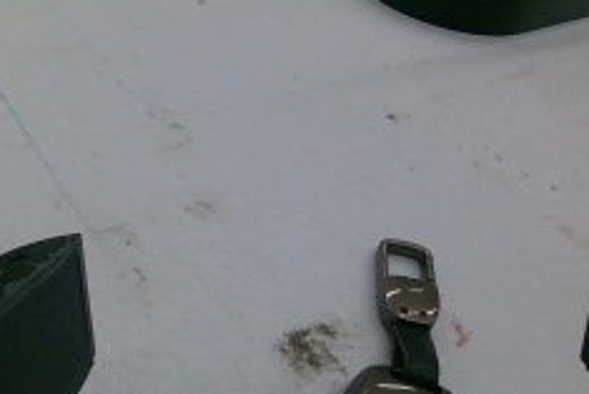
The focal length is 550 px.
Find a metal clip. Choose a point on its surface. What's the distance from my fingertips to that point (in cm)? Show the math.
Where the fingertips would meet: pixel (329, 267), depth ≈ 11.4 cm
Metal clip: pixel (409, 304), depth ≈ 19.1 cm
Ahead = object depth − fingertip depth = 19.1 − 11.4 = 7.7 cm
Right of the fingertips ≈ 3.5 cm
Down from the fingertips ≈ 1.8 cm
Total distance = √(ahead² + right² + down²) = √(7.7² + 3.5² + 1.8²) = 8.6 cm
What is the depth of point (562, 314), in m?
0.211
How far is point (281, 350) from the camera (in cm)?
17.8
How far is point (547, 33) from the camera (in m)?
0.431
